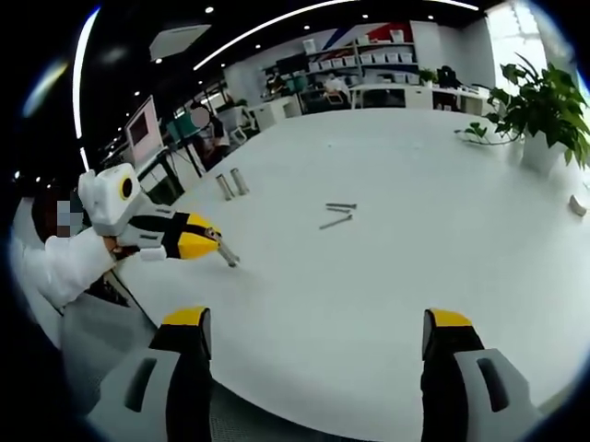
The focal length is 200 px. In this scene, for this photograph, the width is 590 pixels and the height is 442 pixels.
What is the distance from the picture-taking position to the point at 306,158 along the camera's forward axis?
19.81 inches

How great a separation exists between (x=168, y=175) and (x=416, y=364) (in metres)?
1.09

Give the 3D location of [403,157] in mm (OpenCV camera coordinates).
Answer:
(225, -159, 399)

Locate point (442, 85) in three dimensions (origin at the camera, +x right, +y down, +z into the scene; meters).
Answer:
(2.215, -2.286, 1.970)

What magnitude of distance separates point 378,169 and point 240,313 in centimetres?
36.2

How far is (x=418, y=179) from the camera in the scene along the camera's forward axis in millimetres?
323

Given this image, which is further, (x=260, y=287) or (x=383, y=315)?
(x=260, y=287)

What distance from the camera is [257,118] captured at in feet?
10.01

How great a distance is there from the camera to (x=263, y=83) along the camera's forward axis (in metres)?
4.39

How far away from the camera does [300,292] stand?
0.22 meters

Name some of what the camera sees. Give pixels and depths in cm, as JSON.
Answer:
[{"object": "cotter pins", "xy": [337, 212], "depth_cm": 31.0}]

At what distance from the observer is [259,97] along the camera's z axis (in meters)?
4.63

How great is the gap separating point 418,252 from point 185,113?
2084 mm

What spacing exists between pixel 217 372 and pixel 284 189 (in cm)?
35.3

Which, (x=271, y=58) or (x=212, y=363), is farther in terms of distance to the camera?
(x=271, y=58)

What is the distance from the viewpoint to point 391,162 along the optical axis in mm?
391

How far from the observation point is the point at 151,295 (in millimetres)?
268

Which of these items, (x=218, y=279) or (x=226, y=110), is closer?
(x=218, y=279)
